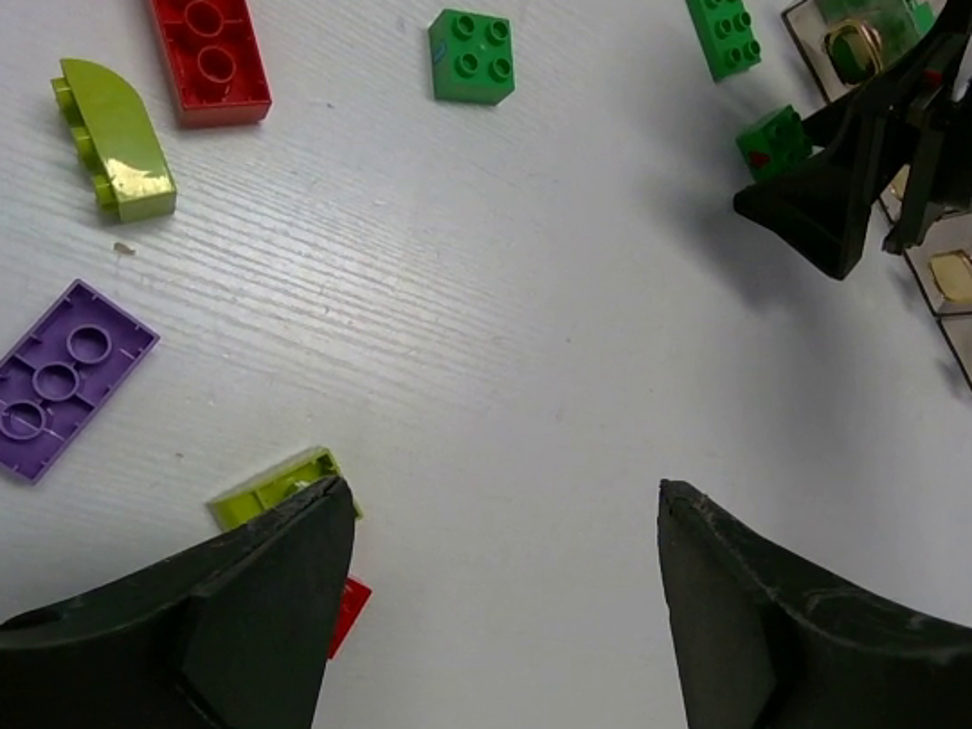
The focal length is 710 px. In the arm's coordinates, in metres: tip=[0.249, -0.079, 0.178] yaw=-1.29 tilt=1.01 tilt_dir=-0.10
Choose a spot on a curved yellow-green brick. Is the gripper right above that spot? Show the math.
Curved yellow-green brick: pixel (119, 152)
Spot straight below the gripper: (322, 463)
Offset right in the picture ~ -0.071 m
Offset up in the picture ~ 0.106 m
Picture right, in the arm's axes = (cos(yaw), sin(yaw)) = (cos(-1.29), sin(-1.29)) = (0.277, -0.961)
Picture up, in the arm's axes = (-sin(yaw), cos(yaw)) = (0.961, 0.277)
Move = offset right * picture right + offset up * picture up = -0.071 * (0.277, -0.961) + 0.106 * (0.961, 0.277) = (0.082, 0.098) m
Target = tip + move = (0.249, -0.079) + (0.082, 0.098) = (0.331, 0.019) m
Length of the move = sqrt(0.082**2 + 0.098**2) = 0.128 m
Lined up (within 0.02 m)? 0.128 >= 0.02, so no
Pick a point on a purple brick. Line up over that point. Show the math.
Purple brick: pixel (31, 407)
Spot straight below the gripper: (322, 463)
Offset right in the picture ~ -0.096 m
Offset up in the picture ~ 0.020 m
Picture right, in the arm's axes = (cos(yaw), sin(yaw)) = (cos(-1.29), sin(-1.29)) = (0.277, -0.961)
Picture up, in the arm's axes = (-sin(yaw), cos(yaw)) = (0.961, 0.277)
Move = offset right * picture right + offset up * picture up = -0.096 * (0.277, -0.961) + 0.020 * (0.961, 0.277) = (-0.007, 0.098) m
Target = tip + move = (0.249, -0.079) + (-0.007, 0.098) = (0.242, 0.019) m
Length of the move = sqrt((-0.007)**2 + 0.098**2) = 0.098 m
Lined up before the move (within 0.02 m)? 0.098 >= 0.02, so no
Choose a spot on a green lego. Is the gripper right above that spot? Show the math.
Green lego: pixel (472, 53)
Spot straight below the gripper: (322, 463)
Offset right in the picture ~ 0.059 m
Offset up in the picture ~ 0.176 m
Picture right, in the arm's axes = (cos(yaw), sin(yaw)) = (cos(-1.29), sin(-1.29)) = (0.277, -0.961)
Picture up, in the arm's axes = (-sin(yaw), cos(yaw)) = (0.961, 0.277)
Move = offset right * picture right + offset up * picture up = 0.059 * (0.277, -0.961) + 0.176 * (0.961, 0.277) = (0.185, -0.008) m
Target = tip + move = (0.249, -0.079) + (0.185, -0.008) = (0.434, -0.087) m
Length of the move = sqrt(0.185**2 + (-0.008)**2) = 0.185 m
Lined up (within 0.02 m)? 0.185 >= 0.02, so no
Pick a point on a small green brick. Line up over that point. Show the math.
Small green brick: pixel (776, 143)
Spot straight below the gripper: (322, 463)
Offset right in the picture ~ 0.247 m
Offset up in the picture ~ 0.175 m
Picture right, in the arm's axes = (cos(yaw), sin(yaw)) = (cos(-1.29), sin(-1.29)) = (0.277, -0.961)
Picture up, in the arm's axes = (-sin(yaw), cos(yaw)) = (0.961, 0.277)
Move = offset right * picture right + offset up * picture up = 0.247 * (0.277, -0.961) + 0.175 * (0.961, 0.277) = (0.237, -0.189) m
Target = tip + move = (0.249, -0.079) + (0.237, -0.189) = (0.486, -0.268) m
Length of the move = sqrt(0.237**2 + (-0.189)**2) = 0.303 m
Lined up before the move (within 0.02 m)? 0.303 >= 0.02, so no
